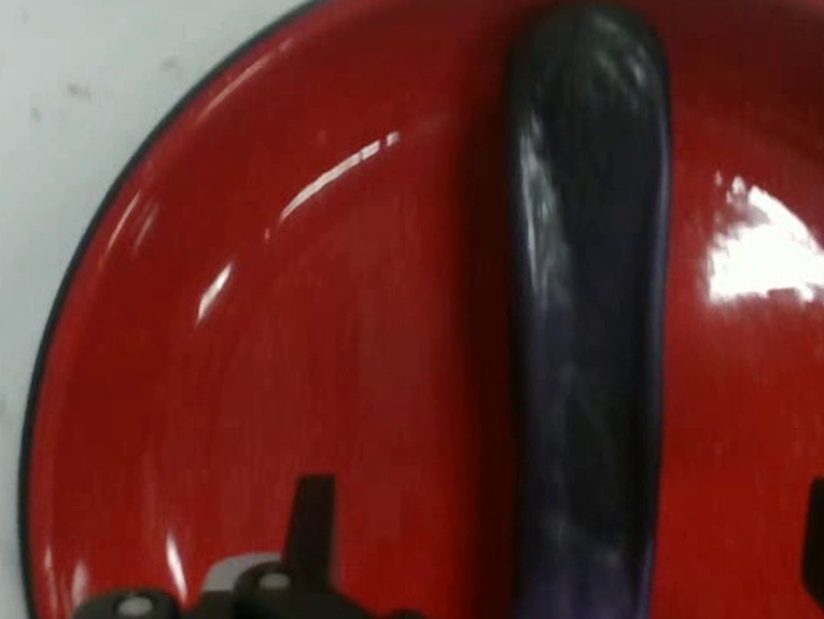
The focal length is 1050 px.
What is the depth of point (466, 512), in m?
0.26
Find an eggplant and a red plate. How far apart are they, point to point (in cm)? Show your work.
Eggplant: pixel (586, 352), depth ≈ 24.2 cm
Red plate: pixel (268, 421), depth ≈ 26.2 cm
Difference across the image ≈ 7.8 cm
Depth difference = 26.2 − 24.2 = 2.0 cm
Distance = √(difference across the image² + depth difference²) = √(7.8² + 2.0²) = 8.1 cm
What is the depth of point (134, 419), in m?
0.26
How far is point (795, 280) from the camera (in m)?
0.26
